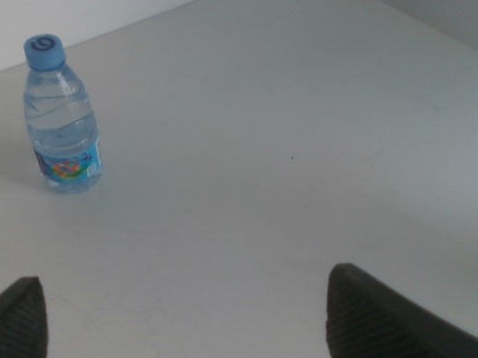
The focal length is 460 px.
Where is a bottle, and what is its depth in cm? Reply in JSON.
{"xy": [61, 122], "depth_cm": 41.0}
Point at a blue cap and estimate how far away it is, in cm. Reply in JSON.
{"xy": [43, 46], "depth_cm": 38.2}
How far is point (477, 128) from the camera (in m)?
0.559
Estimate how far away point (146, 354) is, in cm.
37.4
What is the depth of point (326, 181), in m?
0.503
